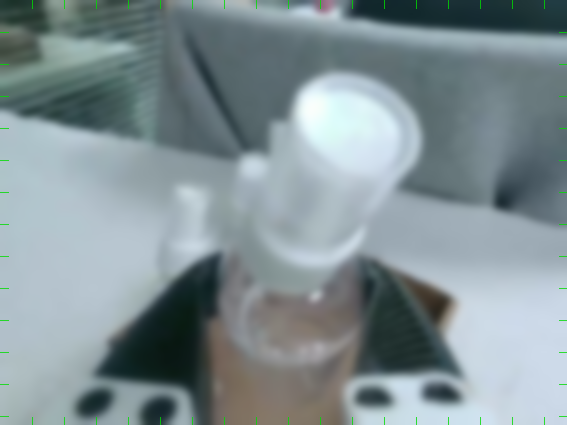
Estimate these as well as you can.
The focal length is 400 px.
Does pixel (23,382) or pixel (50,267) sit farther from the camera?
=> pixel (50,267)
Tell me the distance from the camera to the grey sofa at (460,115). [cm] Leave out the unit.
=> 40
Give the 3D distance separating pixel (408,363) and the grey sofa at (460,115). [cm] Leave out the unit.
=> 36
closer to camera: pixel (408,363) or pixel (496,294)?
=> pixel (408,363)
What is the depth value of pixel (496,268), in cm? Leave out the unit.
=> 41
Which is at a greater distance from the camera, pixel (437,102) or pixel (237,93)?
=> pixel (237,93)
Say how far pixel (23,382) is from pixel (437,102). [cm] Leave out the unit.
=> 42
